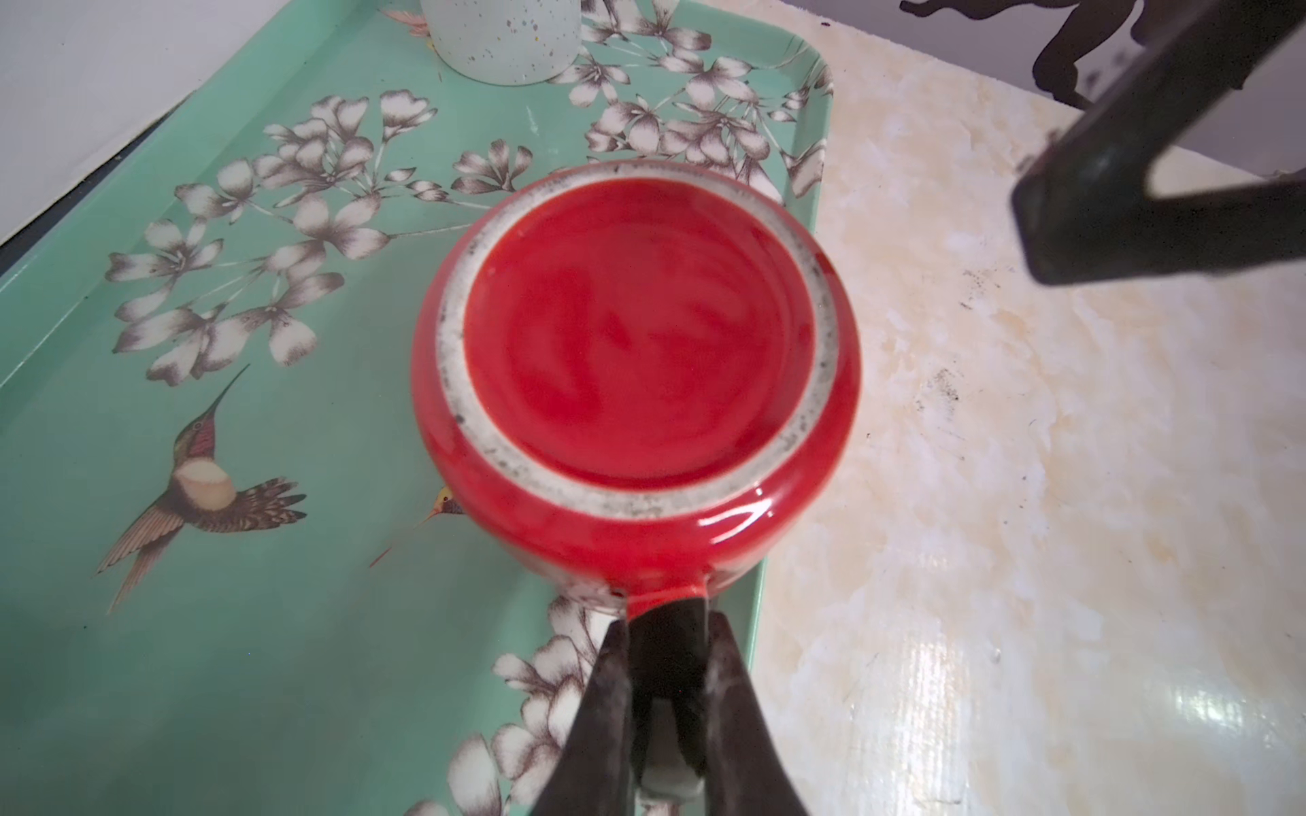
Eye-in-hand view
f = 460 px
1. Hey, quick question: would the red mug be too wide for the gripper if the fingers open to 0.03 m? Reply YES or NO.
YES.
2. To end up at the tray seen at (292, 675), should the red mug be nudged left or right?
left
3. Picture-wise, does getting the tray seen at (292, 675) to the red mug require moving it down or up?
up
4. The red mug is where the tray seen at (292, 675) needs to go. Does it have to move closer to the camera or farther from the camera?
closer
